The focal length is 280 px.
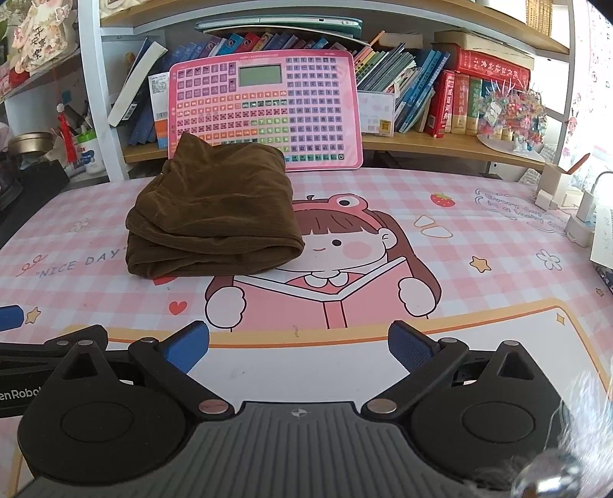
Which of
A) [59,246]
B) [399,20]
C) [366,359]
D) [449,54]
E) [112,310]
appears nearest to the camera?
[366,359]

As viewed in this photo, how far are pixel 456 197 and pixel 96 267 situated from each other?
485mm

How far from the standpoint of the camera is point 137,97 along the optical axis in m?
0.39

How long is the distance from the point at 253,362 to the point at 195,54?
1.709ft

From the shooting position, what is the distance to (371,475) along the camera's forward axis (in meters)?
0.04

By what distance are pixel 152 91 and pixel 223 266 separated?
373 millimetres

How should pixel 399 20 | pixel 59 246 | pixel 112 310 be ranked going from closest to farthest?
pixel 112 310, pixel 59 246, pixel 399 20

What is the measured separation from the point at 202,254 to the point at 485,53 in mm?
623

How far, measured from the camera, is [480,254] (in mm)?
266

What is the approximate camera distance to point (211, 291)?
0.24m

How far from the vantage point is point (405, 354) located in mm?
103

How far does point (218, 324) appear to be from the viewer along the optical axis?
211 millimetres

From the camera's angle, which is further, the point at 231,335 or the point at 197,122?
the point at 197,122

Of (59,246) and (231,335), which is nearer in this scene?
(231,335)

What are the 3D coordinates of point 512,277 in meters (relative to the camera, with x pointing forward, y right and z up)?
(0.235, 0.224, -0.023)

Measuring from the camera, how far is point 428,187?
393 millimetres

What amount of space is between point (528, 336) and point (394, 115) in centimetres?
41.5

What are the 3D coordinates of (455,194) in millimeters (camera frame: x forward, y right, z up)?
(376, 239, 91)

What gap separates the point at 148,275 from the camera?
247 mm

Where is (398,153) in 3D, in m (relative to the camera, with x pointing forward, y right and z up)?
(0.472, 0.185, 0.185)

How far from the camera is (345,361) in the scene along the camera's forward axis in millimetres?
184

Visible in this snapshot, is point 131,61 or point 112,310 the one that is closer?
point 112,310

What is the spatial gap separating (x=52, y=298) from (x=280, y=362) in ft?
0.86
